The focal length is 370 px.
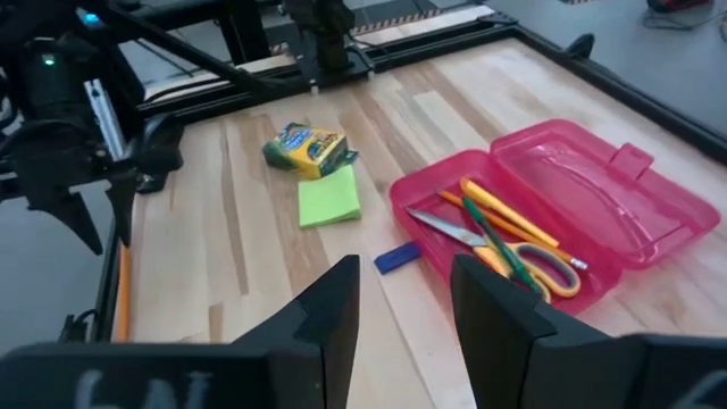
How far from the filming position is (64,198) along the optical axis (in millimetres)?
367

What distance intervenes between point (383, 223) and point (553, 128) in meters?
0.276

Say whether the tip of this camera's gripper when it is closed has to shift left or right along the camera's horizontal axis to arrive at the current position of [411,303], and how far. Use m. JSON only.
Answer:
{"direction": "right", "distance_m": 0.034}

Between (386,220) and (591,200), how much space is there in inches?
9.41

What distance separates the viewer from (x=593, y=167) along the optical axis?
46.3 cm

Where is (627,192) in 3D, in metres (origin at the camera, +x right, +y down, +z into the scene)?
(0.307, -0.015, 0.428)

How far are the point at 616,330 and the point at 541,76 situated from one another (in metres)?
0.462

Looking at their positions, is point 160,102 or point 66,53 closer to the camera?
point 66,53

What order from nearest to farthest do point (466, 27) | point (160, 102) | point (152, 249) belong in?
point (152, 249) → point (160, 102) → point (466, 27)

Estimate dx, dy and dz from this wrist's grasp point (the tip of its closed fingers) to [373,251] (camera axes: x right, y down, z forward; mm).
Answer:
(-3, 33, 304)

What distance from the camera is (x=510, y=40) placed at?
743 mm

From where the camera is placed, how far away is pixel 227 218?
1.554ft

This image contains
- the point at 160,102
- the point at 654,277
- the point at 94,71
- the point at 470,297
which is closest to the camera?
the point at 470,297

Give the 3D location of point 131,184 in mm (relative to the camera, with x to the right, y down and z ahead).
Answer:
(-255, -23, 395)

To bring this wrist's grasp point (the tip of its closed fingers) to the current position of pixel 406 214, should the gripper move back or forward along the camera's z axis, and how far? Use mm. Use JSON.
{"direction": "forward", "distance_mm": 305}

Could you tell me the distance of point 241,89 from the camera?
64.5 centimetres

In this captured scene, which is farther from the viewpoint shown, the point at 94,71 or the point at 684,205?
the point at 94,71

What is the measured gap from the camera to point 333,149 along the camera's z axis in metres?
0.501

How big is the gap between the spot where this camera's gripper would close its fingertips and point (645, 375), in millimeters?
74

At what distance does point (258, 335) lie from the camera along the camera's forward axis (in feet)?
0.204

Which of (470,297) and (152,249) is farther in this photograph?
(152,249)

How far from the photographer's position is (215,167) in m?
0.552

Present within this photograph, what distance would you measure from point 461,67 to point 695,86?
2113 millimetres

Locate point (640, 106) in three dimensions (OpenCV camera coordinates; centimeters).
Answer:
(39.5, -14.4, 52.6)

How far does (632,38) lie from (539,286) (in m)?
2.878

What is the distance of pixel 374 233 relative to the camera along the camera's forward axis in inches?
16.93

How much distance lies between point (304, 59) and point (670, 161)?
1.964 ft
